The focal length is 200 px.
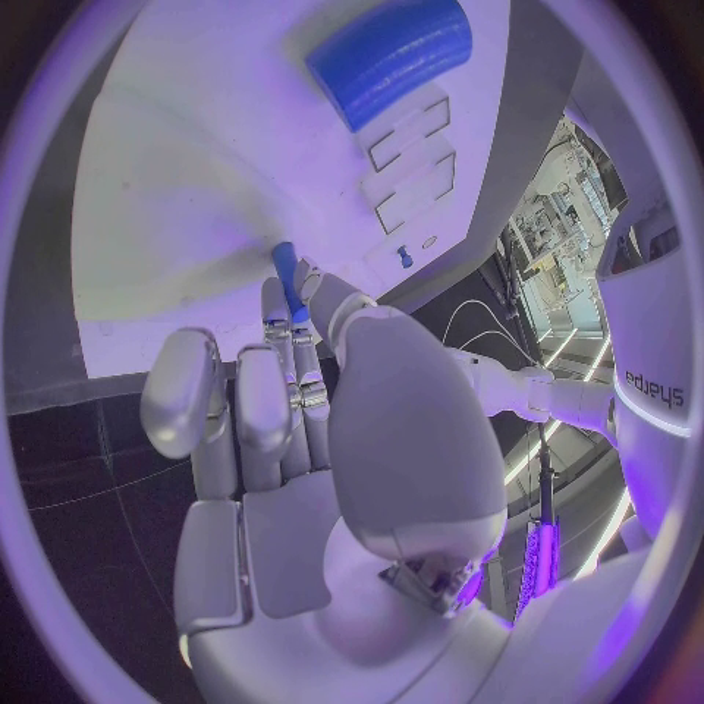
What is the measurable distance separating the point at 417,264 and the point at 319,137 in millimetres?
255

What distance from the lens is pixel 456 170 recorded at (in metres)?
0.137

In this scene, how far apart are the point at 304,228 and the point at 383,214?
0.190ft

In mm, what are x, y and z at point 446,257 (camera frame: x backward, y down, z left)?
(-343, -147, -201)

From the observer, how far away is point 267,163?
7.8cm

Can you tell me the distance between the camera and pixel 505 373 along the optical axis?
38.0 cm

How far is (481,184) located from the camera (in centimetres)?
16.9

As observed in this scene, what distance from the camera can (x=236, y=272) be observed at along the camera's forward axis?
0.127 meters

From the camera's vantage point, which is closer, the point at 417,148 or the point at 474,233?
the point at 417,148

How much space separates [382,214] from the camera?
0.424ft

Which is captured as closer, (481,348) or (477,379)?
(477,379)

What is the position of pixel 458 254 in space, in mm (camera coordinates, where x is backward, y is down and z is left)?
(-363, -165, -243)

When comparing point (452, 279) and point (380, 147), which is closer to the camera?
point (380, 147)

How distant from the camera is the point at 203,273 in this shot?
10.8 centimetres

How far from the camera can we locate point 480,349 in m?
0.632

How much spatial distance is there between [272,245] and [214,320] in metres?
0.083

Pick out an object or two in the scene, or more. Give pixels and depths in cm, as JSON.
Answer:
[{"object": "board", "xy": [191, 192], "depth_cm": 6.6}, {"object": "peg", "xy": [286, 272], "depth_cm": 12.4}]

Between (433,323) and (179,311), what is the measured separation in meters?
0.710
